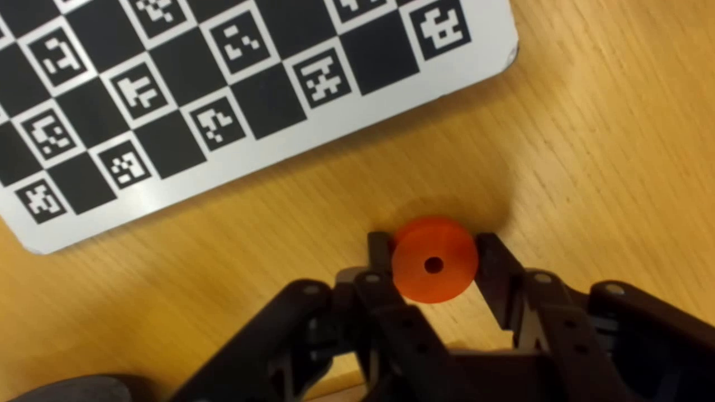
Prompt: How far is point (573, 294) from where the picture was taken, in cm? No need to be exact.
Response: 13 cm.

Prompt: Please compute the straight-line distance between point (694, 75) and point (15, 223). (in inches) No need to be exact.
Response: 10 in.

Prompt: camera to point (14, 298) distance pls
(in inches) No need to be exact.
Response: 7 in.

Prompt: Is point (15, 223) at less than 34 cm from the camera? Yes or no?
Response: Yes.

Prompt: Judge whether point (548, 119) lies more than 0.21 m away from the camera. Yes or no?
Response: No.

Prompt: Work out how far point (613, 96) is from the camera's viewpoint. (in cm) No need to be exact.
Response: 15 cm.

